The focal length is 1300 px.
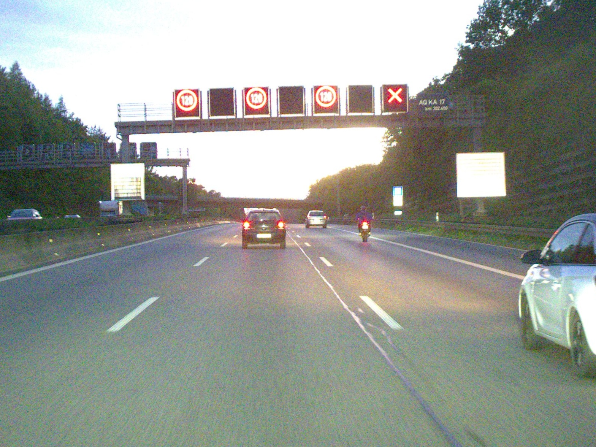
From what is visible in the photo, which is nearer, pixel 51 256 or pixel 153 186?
pixel 51 256

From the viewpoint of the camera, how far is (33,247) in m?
33.2

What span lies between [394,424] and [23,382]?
369 cm

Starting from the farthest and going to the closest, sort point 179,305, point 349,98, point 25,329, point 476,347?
point 349,98 → point 179,305 → point 25,329 → point 476,347

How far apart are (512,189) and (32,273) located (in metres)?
45.9

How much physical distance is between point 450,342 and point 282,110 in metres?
56.9

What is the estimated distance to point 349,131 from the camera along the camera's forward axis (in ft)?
235

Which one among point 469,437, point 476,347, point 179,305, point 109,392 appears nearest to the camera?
point 469,437

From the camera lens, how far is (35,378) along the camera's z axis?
38.1 ft

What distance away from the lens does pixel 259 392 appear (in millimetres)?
10885

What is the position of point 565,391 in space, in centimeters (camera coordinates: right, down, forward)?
(224, 140, 1096)

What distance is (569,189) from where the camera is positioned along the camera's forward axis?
211ft

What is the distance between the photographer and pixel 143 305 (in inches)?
795

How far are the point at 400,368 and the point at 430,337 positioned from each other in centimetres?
287

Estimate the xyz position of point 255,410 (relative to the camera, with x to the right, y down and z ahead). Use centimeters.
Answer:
(-32, 140, 982)

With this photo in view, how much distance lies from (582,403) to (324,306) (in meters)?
9.90

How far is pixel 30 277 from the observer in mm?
27787

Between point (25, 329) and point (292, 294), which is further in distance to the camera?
point (292, 294)

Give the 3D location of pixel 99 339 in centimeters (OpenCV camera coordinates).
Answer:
(-229, 133, 1498)

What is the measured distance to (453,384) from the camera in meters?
11.3

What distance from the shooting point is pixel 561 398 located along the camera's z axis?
10.5 metres

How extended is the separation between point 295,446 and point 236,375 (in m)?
3.64
